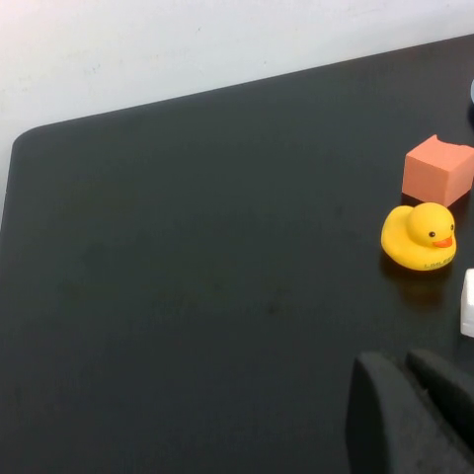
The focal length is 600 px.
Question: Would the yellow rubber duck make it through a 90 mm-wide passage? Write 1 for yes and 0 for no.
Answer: 1

